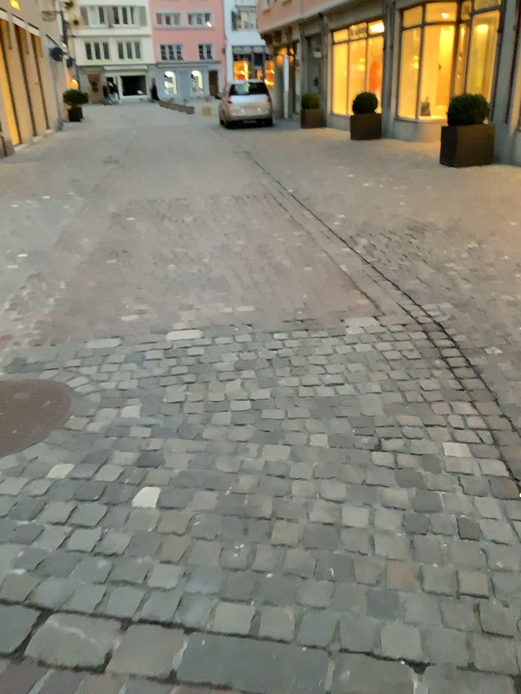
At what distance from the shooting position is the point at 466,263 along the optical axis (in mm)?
4512

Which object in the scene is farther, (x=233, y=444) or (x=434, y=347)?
(x=434, y=347)

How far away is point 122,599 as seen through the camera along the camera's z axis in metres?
1.61

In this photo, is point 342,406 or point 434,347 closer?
point 342,406

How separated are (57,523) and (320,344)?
1769 millimetres

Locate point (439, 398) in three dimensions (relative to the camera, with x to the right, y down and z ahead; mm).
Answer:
(829, 272, 2650)

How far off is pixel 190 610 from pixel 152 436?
935 mm

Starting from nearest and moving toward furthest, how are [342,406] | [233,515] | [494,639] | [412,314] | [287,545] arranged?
[494,639] < [287,545] < [233,515] < [342,406] < [412,314]

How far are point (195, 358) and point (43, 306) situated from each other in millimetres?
1596

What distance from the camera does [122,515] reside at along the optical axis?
194cm

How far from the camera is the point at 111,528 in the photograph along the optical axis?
6.17 feet

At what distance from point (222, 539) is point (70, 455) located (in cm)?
82

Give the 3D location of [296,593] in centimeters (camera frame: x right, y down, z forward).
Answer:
(10, 71, 162)

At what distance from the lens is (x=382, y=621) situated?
1508 mm

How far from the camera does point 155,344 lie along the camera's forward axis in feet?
10.9

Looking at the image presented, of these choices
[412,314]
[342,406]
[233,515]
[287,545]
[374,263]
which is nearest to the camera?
[287,545]

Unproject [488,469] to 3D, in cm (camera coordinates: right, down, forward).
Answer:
(85, 48, 213)

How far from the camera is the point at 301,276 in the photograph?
4.45 meters

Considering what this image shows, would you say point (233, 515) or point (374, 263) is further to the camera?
point (374, 263)

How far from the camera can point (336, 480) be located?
2.10m

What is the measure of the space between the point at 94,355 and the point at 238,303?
111 cm

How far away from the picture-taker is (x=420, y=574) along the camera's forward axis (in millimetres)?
1658

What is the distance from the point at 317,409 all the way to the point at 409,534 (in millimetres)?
844
